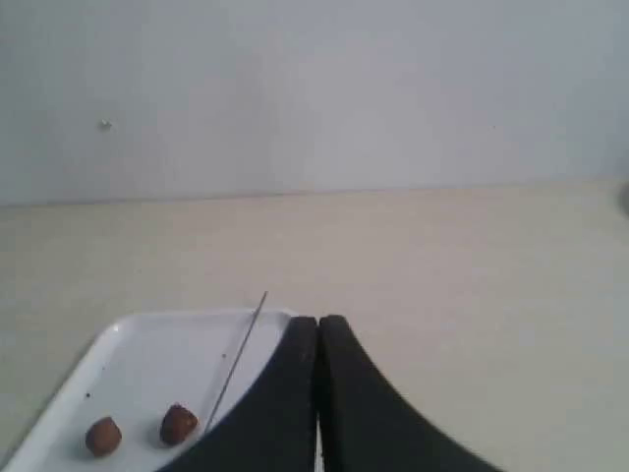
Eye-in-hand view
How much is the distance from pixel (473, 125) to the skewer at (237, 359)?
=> 412 mm
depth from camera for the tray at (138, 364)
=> 418 mm
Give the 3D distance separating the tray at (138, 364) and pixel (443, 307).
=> 273 mm
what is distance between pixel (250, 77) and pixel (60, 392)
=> 423 mm
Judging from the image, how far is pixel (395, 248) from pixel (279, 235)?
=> 148 mm
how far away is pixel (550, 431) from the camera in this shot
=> 318 mm
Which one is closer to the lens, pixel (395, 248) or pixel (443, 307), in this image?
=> pixel (443, 307)
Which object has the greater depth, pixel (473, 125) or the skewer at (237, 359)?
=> pixel (473, 125)
